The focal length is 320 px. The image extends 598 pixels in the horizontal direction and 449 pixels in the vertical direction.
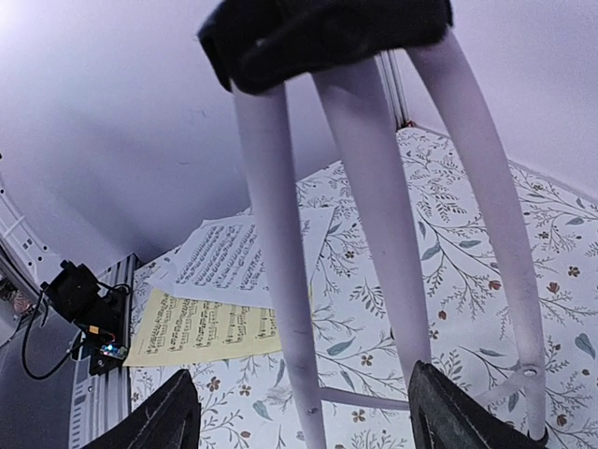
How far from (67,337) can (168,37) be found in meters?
0.625

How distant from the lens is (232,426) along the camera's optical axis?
11.42 inches

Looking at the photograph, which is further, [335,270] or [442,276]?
[335,270]

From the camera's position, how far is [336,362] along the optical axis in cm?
31.9

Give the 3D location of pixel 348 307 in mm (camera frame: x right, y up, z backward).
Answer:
(58, -102, -373)

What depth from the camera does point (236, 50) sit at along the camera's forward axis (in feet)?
0.208

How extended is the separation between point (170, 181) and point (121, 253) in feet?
0.706

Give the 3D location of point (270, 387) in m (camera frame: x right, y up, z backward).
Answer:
(-0.033, -0.182, -0.318)

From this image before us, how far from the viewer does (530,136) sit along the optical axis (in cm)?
43.4

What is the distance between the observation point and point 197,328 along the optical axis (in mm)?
422

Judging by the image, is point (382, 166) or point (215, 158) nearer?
point (382, 166)

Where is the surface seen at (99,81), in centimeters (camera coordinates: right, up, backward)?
(-38.6, 27.1, -48.8)

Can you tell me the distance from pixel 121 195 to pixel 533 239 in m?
0.742

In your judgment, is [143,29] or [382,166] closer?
[382,166]

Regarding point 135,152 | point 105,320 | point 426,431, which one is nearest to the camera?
point 426,431

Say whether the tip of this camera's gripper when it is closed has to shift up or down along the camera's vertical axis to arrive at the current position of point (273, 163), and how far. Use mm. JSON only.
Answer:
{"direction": "up", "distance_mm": 67}

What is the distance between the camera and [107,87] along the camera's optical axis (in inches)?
19.69

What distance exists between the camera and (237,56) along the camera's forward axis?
0.064 meters

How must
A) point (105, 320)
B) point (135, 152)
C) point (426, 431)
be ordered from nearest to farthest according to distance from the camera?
point (426, 431) → point (105, 320) → point (135, 152)

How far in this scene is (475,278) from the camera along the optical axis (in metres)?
0.335

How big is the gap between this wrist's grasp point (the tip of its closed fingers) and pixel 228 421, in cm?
27.3

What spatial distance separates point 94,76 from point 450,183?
0.681 m

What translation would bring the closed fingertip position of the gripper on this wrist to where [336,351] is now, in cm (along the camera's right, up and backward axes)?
(3.9, -9.0, -23.8)

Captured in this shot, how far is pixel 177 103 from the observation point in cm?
57.0

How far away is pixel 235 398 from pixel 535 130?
594 millimetres

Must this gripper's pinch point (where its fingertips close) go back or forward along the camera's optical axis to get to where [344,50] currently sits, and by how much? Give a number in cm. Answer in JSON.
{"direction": "back", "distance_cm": 3.6}

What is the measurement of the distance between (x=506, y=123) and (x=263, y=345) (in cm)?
54.0
